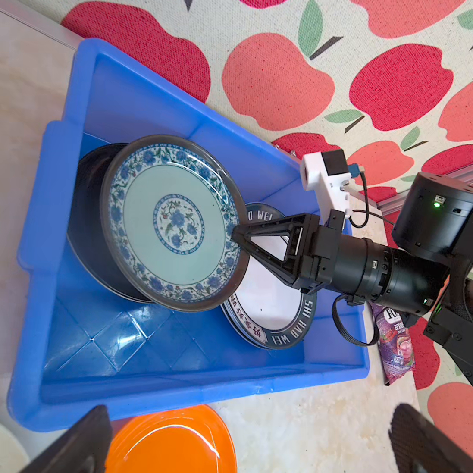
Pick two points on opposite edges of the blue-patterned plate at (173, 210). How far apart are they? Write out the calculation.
True size ~ 14.7 cm
Edges: (170, 135), (177, 309)
Apparent size = sqrt((177 - 170)**2 + (309 - 135)**2) = 174 px
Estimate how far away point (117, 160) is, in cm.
23.0
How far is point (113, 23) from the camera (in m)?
0.327
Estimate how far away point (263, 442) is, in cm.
35.0
